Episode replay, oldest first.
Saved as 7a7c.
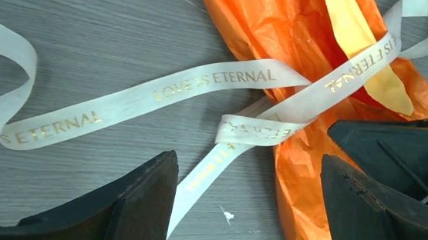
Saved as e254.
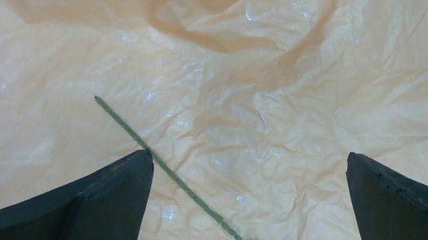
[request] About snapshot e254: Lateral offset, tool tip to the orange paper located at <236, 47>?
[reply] It comes to 1.5 centimetres left.
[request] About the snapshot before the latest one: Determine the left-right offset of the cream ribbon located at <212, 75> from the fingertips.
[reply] About 3.3 centimetres left, I think.
